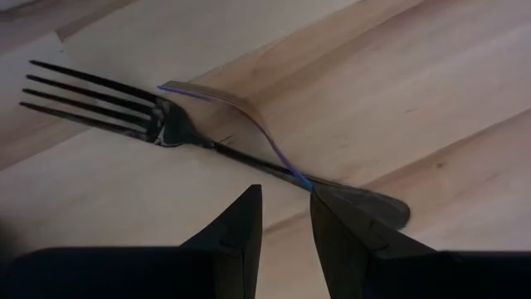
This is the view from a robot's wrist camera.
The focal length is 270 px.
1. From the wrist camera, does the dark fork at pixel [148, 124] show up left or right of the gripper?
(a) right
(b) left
b
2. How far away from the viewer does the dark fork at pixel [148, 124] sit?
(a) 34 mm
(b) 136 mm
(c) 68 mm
b
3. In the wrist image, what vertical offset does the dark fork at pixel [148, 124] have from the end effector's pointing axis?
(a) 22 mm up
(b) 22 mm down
a
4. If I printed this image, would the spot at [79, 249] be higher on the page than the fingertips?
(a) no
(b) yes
a
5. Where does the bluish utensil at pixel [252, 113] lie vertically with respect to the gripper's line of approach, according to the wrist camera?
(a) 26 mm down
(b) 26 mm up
b
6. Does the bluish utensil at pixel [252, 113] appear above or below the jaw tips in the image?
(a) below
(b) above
b
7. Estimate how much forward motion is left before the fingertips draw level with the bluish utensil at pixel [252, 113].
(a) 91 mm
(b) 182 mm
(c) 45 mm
c
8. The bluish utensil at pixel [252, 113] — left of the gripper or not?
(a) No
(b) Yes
b
